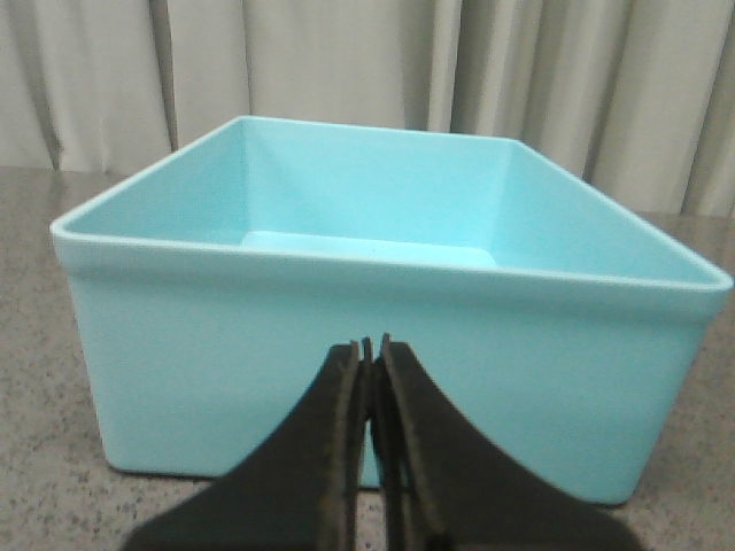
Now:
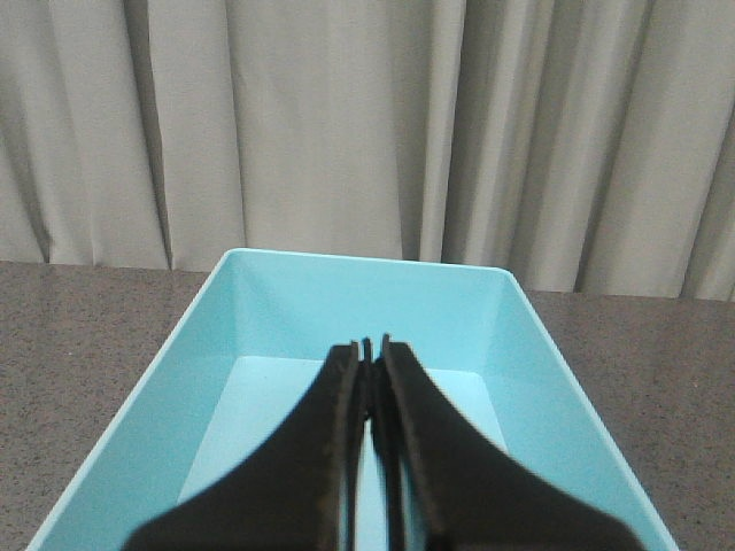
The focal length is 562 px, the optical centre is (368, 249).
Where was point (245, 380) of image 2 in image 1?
[256, 246]
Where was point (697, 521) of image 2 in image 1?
[706, 351]
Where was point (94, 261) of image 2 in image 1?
[103, 167]
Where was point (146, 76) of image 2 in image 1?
out of view
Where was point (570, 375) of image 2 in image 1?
[582, 186]
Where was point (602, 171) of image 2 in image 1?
[605, 85]
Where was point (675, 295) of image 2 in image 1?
[676, 211]
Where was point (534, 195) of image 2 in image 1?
[538, 110]
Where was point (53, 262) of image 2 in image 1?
[62, 169]
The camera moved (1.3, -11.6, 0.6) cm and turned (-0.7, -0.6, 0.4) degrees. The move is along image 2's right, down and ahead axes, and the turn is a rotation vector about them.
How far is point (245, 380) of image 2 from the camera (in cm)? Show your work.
In image 1: (256, 246)
Lens distortion: small
Without the rotation = (256, 246) rotated by (0.7, 0.6, -0.4) degrees = (262, 240)
Parallax in y = 240 − 380 = -140 px
Pixels from centre = 240 − 249 = -9 px
Depth = (focal length × move down − pixels from centre × move ahead) / parallax = (562 × (-11.6) − (-9) × 0.6) / (-140) = (-6519.2 − (-5.4)) / (-140) = -6513.8 / (-140) = 46.5 cm
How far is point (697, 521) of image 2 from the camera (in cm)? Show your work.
In image 1: (706, 351)
Lens distortion: small
Without the rotation = (706, 351) rotated by (0.7, 0.6, -0.4) degrees = (714, 342)
Parallax in y = 342 − 521 = -179 px
Pixels from centre = 342 − 249 = 93 px
Depth = (focal length × move down − pixels from centre × move ahead) / parallax = (562 × (-11.6) − 93 × 0.6) / (-179) = (-6519.2 − 55.8) / (-179) = -6575 / (-179) = 36.7 cm
